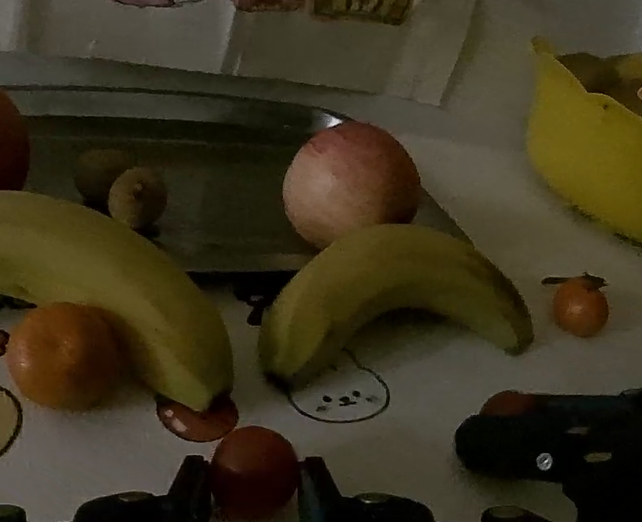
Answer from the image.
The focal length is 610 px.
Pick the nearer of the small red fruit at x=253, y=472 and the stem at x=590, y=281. small red fruit
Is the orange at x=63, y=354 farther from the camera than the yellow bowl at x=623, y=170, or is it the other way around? yellow bowl
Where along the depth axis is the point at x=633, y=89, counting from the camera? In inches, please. 14.7
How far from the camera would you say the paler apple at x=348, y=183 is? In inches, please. 10.3
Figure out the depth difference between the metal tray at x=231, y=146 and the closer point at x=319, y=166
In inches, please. 4.9
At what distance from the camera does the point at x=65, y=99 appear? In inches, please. 14.4
